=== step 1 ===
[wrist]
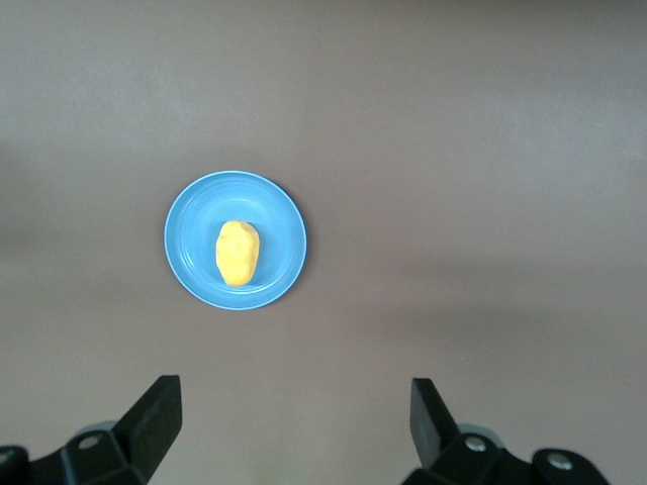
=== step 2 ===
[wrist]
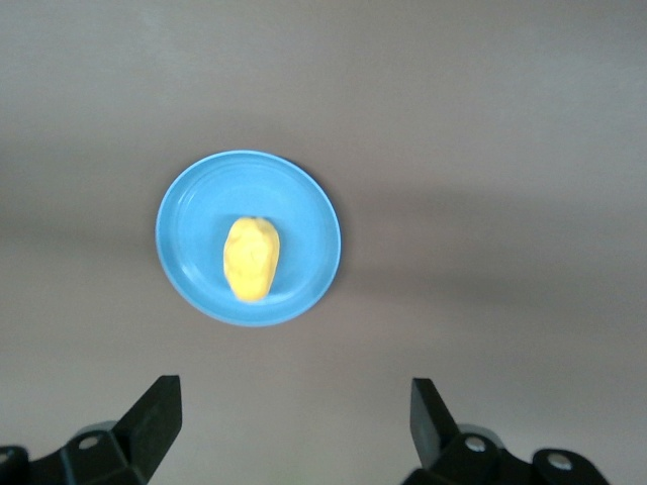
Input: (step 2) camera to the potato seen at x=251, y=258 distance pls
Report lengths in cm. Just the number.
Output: 39.0
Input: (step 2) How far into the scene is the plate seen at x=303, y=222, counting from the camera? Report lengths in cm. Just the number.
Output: 42.3
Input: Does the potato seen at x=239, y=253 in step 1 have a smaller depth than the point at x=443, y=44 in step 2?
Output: No.
